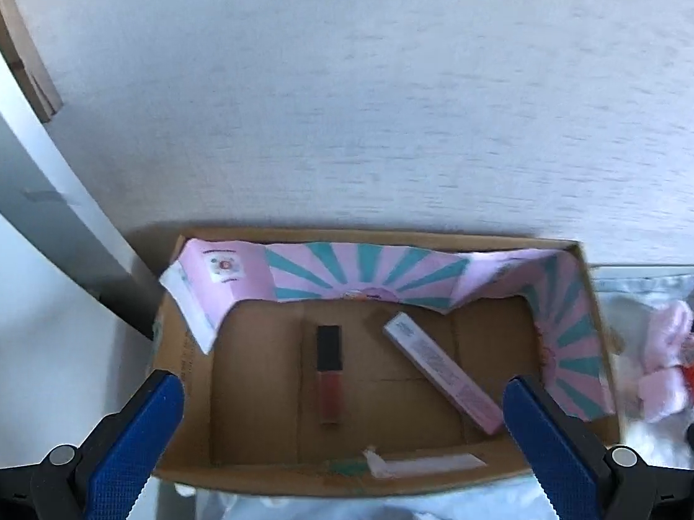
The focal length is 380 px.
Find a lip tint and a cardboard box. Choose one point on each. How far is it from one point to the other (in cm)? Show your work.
Lip tint: at (329, 336), depth: about 34.2 cm
Cardboard box: at (249, 434), depth: about 30.9 cm
Difference across the image: about 10.8 cm
Depth difference = 34.2 - 30.9 = 3.3 cm
Distance = sqrt(difference across the image^2 + depth difference^2) = sqrt(10.8^2 + 3.3^2) = 11.3 cm
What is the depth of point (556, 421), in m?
0.077
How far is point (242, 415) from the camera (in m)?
0.316
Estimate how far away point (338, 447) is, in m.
0.305
